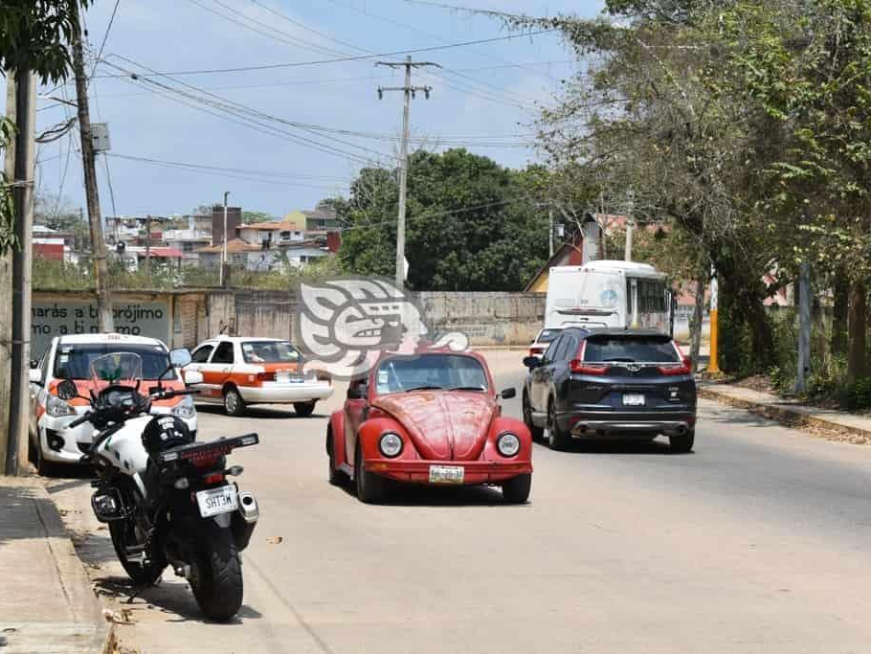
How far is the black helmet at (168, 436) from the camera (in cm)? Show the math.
Opposite edges: (141, 439), (188, 425)
Actual span ≈ 31.1 cm
Span in the image = sqrt((188 - 141)^2 + (439 - 425)^2) = 49 px
Focal length ≈ 1430 px
Depth = focal length * actual span / span in the image = 1430 * 31.1 / 49 = 907.6 cm
